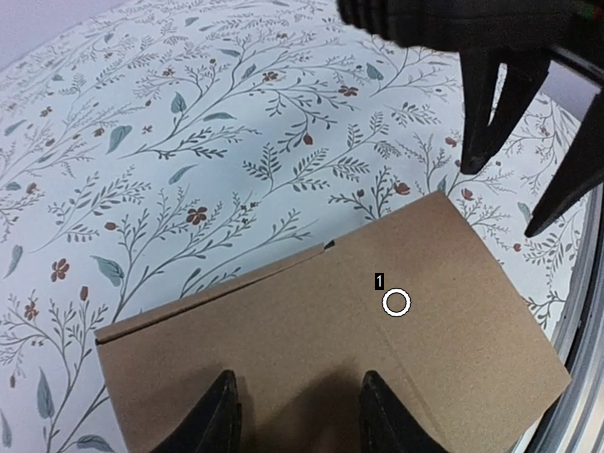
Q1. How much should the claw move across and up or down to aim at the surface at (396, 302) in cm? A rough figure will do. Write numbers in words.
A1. four centimetres to the right and one centimetre up

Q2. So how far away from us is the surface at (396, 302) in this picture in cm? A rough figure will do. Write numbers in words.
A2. eleven centimetres

